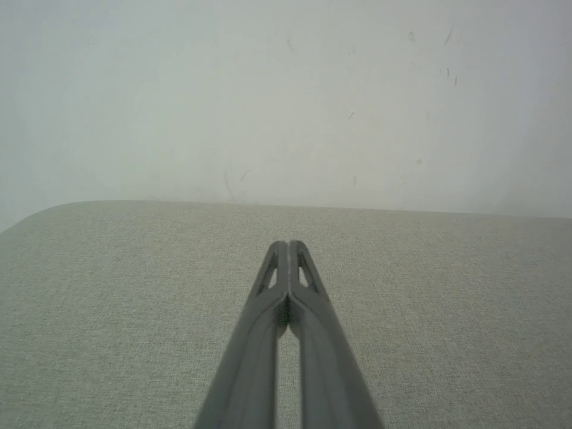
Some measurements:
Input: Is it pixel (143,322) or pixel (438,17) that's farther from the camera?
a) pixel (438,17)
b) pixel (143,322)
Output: a) pixel (438,17)
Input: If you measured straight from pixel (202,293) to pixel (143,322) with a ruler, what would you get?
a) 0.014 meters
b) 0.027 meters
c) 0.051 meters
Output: c) 0.051 meters
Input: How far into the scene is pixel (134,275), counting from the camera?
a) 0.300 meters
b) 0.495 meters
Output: a) 0.300 meters
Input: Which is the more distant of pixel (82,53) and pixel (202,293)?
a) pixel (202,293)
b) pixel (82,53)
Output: b) pixel (82,53)
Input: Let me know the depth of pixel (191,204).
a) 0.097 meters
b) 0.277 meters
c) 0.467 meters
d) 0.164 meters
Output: c) 0.467 meters
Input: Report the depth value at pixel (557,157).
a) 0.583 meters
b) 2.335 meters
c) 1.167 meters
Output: a) 0.583 meters
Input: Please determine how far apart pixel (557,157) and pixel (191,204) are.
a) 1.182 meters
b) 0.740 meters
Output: b) 0.740 meters
